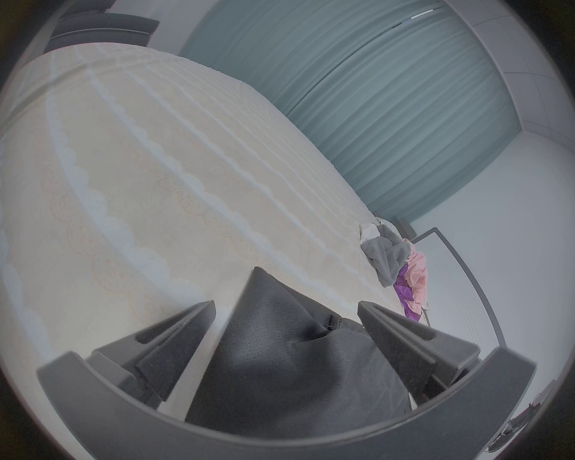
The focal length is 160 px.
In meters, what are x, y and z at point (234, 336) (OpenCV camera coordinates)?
(-0.031, 0.064, 0.080)

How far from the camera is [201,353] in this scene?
65 mm

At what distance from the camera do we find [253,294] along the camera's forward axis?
0.106m

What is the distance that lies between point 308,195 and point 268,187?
0.119 m

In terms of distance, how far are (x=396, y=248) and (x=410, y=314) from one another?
281 millimetres

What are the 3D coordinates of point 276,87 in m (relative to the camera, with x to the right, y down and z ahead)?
(-0.088, -1.267, 1.077)

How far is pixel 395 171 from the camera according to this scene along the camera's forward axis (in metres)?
1.249

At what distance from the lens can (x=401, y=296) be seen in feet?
1.490

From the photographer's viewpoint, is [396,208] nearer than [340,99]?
No

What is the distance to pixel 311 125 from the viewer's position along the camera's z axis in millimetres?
1221

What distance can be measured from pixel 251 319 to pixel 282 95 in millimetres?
1615

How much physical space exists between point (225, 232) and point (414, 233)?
1790 millimetres

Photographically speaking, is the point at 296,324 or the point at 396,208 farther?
the point at 396,208

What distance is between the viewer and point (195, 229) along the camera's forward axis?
0.347ft

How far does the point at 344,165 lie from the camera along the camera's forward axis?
1352 millimetres

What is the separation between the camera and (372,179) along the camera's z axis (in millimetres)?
1355

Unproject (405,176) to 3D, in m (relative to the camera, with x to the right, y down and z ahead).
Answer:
(1.160, -0.521, 1.241)

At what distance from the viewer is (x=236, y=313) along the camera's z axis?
93 mm

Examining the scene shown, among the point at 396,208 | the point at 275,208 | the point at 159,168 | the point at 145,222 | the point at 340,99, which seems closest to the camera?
the point at 145,222

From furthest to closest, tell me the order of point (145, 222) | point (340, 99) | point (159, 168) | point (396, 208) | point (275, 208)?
point (396, 208) → point (340, 99) → point (275, 208) → point (159, 168) → point (145, 222)

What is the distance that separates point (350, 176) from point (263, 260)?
1507 mm

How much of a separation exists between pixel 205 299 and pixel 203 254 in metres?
0.031

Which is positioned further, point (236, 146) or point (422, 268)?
point (422, 268)
